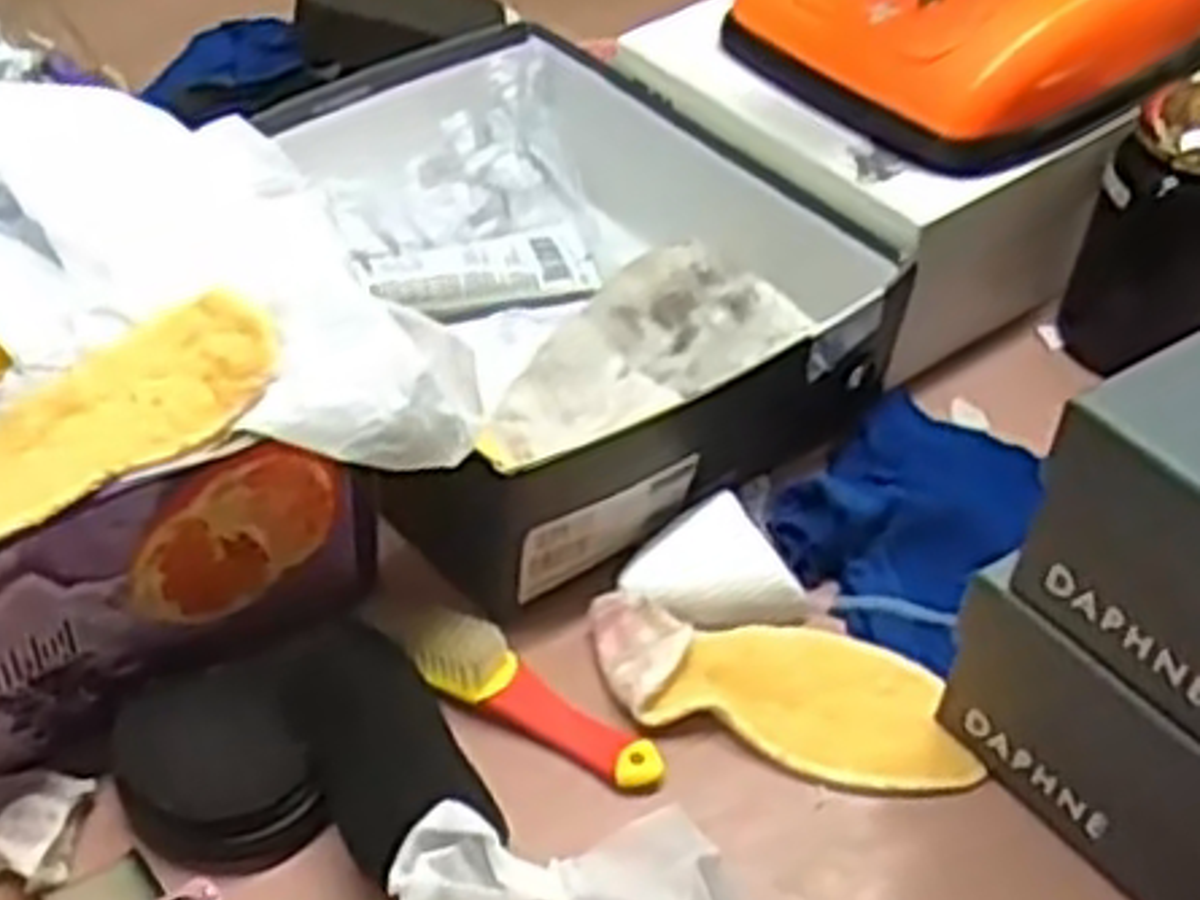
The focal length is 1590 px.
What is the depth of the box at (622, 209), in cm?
83.3
